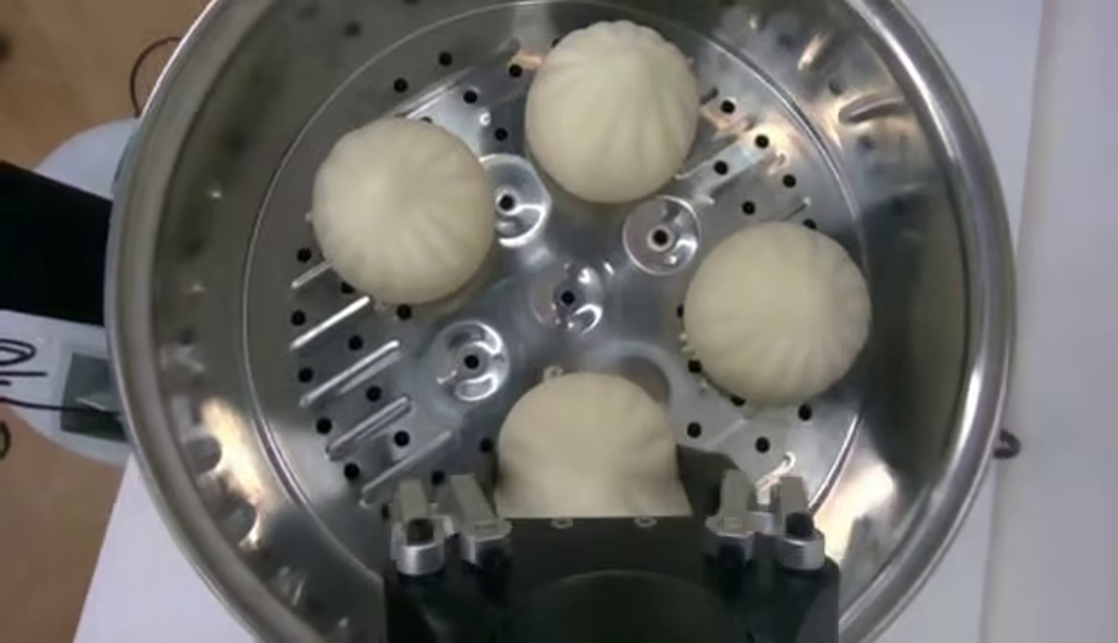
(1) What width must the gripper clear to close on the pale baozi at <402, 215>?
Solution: The pale baozi at <402, 215>: about 6.9 centimeters.
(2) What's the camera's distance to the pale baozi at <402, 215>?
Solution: Around 21.0 centimeters.
